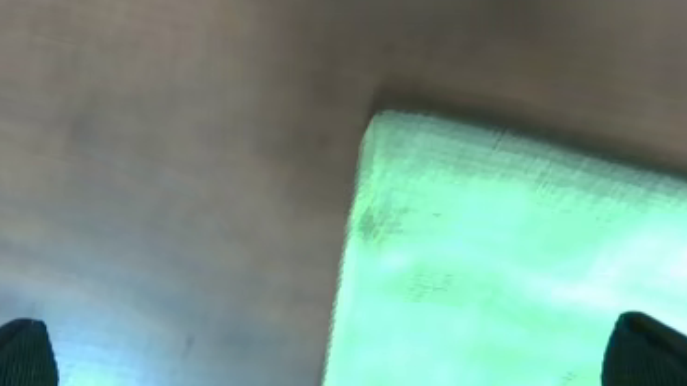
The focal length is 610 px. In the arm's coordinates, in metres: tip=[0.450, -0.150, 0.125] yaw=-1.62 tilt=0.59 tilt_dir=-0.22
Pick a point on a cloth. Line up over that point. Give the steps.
Cloth: pixel (518, 236)
Where the gripper would land: (276, 267)
Offset right in the image ≈ 0.094 m
Offset up in the image ≈ 0.012 m
Image right, in the arm's axes = (cos(yaw), sin(yaw)) = (cos(-1.62), sin(-1.62)) = (-0.049, -0.999)
Image up, in the arm's axes = (-sin(yaw), cos(yaw)) = (0.999, -0.049)
Move = offset right × image right + offset up × image up = 0.094 × (-0.049, -0.999) + 0.012 × (0.999, -0.049) = (0.007, -0.094) m
Goal = tip + move = (0.450, -0.150) + (0.007, -0.094) = (0.457, -0.244) m
Length of the move = √(0.007² + (-0.094)²) = 0.094 m
Lined up already (within 0.02 m)? 0.094 ≥ 0.02, so no
